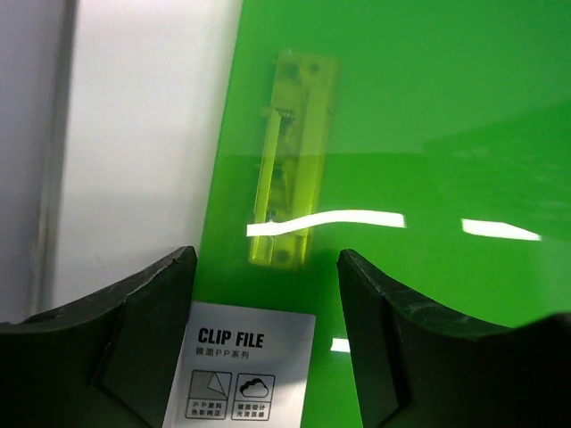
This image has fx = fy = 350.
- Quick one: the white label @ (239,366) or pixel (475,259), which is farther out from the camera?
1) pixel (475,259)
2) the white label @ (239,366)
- 1) pixel (475,259)
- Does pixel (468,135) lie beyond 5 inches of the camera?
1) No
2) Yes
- 2) Yes
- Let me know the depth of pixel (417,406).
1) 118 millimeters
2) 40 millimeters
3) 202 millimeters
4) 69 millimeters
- 4) 69 millimeters
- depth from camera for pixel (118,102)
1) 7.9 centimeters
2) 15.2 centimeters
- 2) 15.2 centimeters
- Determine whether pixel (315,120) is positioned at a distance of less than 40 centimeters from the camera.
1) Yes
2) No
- 1) Yes
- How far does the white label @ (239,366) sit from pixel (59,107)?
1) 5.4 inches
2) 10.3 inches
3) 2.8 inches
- 1) 5.4 inches
